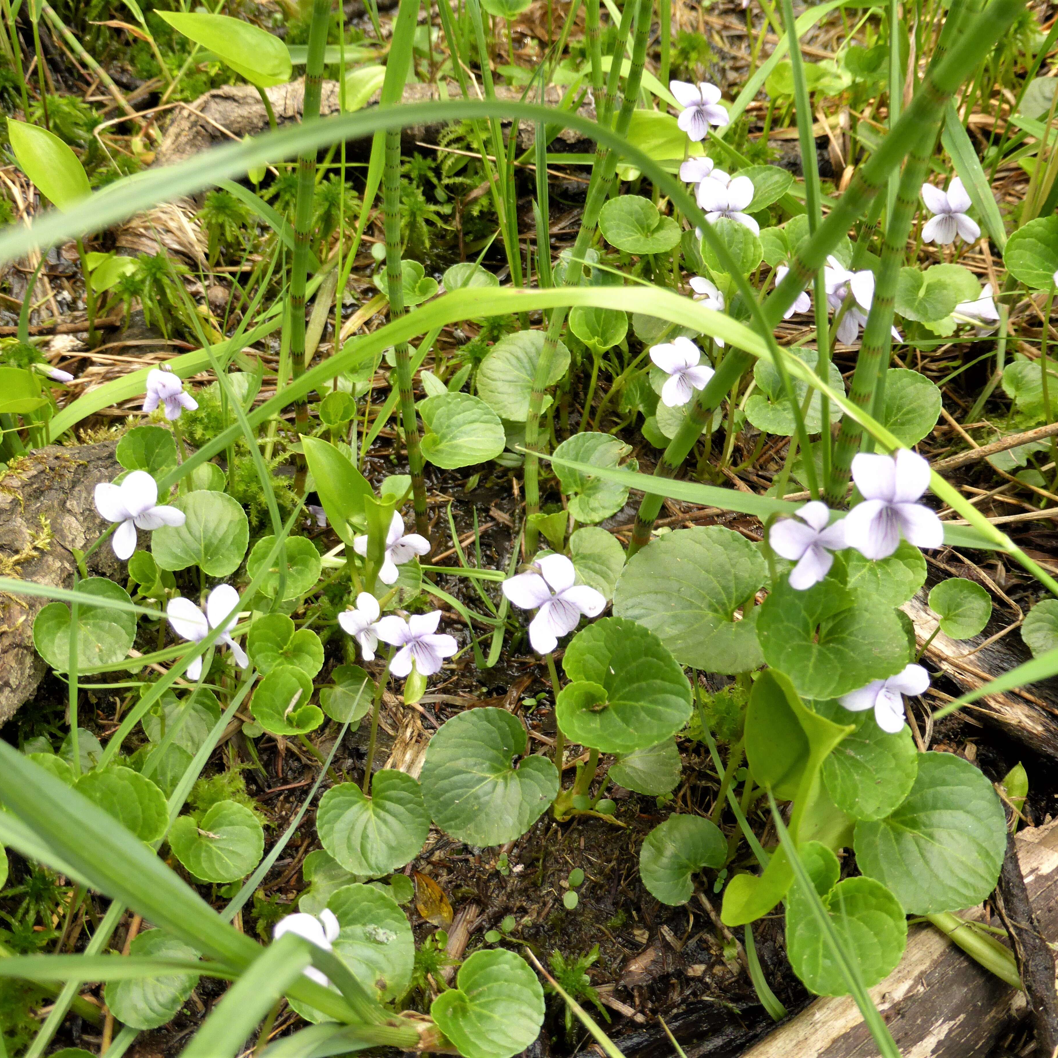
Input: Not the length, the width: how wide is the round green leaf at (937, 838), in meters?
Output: 0.028 meters.
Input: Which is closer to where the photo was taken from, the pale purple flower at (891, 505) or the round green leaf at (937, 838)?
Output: The pale purple flower.
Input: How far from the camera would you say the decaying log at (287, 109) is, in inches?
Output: 14.6 inches.
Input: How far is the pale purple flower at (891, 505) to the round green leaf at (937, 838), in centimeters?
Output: 7.3 centimeters.
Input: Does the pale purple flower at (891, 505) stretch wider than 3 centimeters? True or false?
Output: False.
